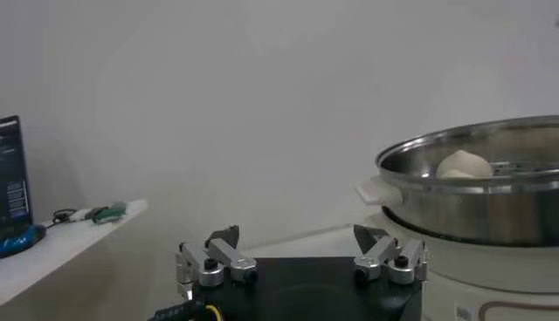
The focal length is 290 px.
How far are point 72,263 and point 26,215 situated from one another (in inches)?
9.38

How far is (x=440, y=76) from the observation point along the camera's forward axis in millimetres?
655

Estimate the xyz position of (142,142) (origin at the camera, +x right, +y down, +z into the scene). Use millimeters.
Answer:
(-344, -51, 704)

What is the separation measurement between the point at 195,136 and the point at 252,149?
0.472 ft

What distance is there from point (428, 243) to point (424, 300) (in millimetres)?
94

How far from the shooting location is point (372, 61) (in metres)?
0.652

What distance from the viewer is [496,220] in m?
0.276

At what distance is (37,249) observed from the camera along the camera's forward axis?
449 mm

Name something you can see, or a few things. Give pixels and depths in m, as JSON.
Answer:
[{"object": "shiny steel steamer", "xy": [454, 183], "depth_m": 0.290}]

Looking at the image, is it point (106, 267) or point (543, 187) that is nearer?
point (543, 187)

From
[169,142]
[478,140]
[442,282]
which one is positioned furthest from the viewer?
[169,142]

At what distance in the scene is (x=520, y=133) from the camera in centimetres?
46.4

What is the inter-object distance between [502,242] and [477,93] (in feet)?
1.664

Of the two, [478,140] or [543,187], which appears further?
[478,140]

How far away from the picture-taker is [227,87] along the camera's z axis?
673mm

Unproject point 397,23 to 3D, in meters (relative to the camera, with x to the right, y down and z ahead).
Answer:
(0.258, -0.312, 0.635)

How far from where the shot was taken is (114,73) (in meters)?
0.672

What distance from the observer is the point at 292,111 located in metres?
0.680
